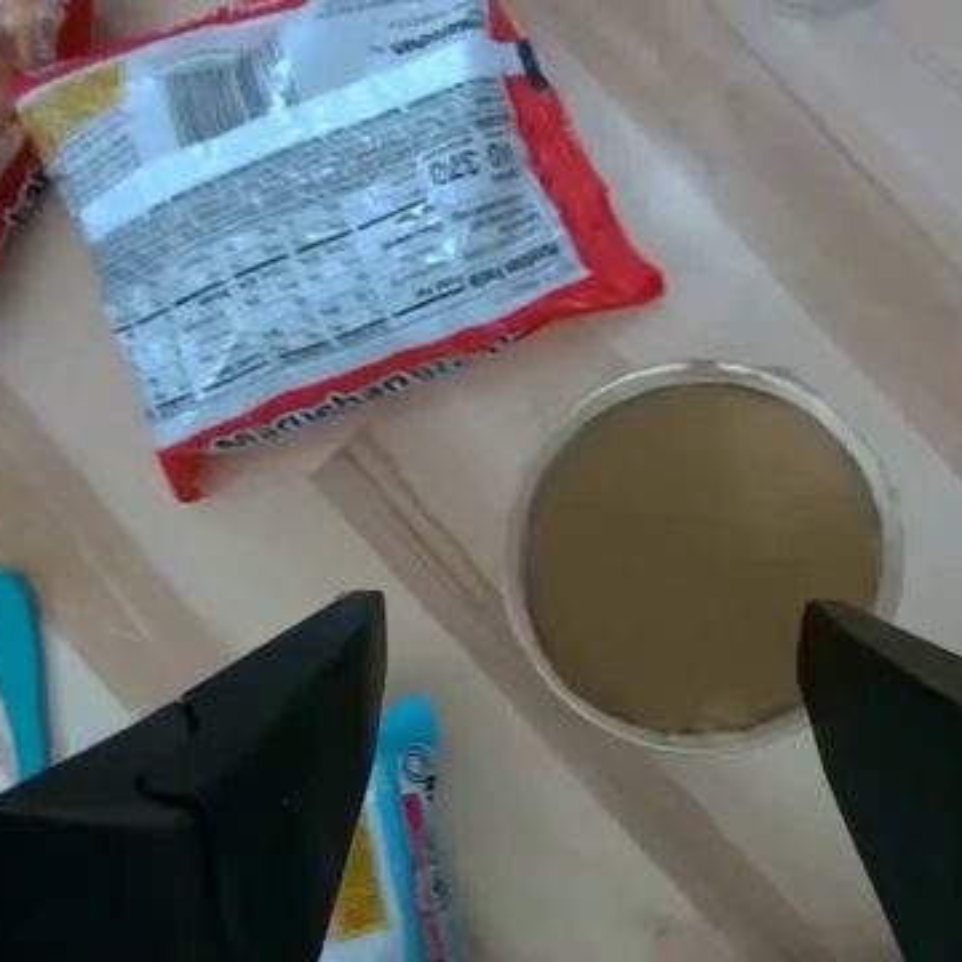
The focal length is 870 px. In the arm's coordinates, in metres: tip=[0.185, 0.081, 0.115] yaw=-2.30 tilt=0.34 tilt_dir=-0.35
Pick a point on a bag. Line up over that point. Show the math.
Bag: pixel (322, 169)
Going straight down, the gripper lands at: (604, 605)
Offset right in the image ≈ -0.067 m
Offset up in the image ≈ 0.086 m
Image right, in the arm's axes = (cos(yaw), sin(yaw)) = (cos(-2.30), sin(-2.30)) = (-0.666, -0.746)
Image up, in the arm's axes = (-sin(yaw), cos(yaw)) = (0.746, -0.666)
Move = offset right × image right + offset up × image up = -0.067 × (-0.666, -0.746) + 0.086 × (0.746, -0.666) = (0.109, -0.007) m
New position = tip + move = (0.185, 0.081) + (0.109, -0.007) = (0.294, 0.074) m
Distance to move = √(0.109² + (-0.007)²) = 0.109 m
Already lined up (within 0.02 m)? 0.109 ≥ 0.02, so no
